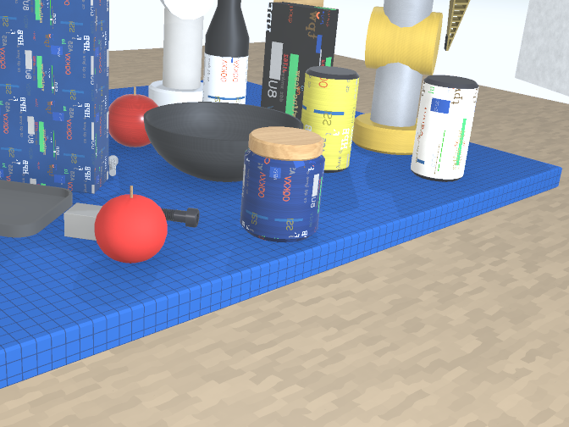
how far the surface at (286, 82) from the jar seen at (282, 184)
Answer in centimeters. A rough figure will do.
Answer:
45
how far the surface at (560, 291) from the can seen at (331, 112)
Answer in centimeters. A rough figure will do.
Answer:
166
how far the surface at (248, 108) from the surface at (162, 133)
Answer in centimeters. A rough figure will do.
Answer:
18
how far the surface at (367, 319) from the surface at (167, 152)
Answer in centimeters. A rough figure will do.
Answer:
130
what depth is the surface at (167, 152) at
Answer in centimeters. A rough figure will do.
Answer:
83
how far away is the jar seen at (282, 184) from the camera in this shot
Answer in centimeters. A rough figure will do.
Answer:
68
